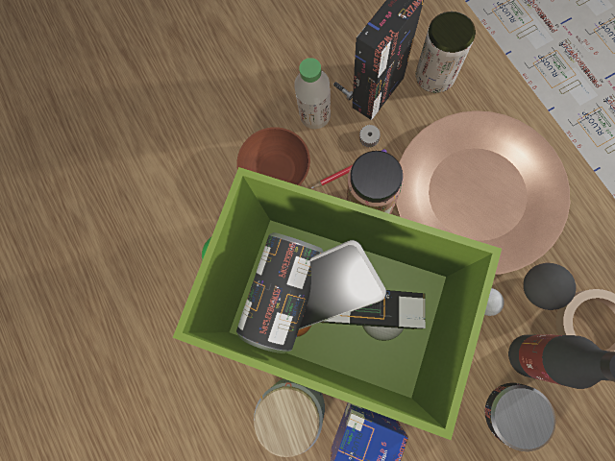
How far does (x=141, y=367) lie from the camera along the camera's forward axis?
705mm

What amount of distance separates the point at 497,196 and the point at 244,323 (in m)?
0.45

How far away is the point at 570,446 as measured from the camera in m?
0.64

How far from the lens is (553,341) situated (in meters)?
0.55

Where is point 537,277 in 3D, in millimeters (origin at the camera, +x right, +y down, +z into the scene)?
(318, 64, 641)

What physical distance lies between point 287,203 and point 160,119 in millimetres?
344

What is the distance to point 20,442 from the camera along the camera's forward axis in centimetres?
69.3

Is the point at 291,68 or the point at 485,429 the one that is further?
the point at 291,68

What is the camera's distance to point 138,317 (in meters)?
0.72

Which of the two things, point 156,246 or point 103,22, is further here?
point 103,22

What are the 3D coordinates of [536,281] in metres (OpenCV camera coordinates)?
(0.316, 0.071, 0.640)

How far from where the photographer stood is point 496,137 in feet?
2.41

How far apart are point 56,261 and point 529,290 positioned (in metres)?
0.72

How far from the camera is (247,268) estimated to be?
68.9 cm

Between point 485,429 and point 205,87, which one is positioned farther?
point 205,87

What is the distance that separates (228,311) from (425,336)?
290mm

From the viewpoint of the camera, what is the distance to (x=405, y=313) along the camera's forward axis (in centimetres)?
59.6
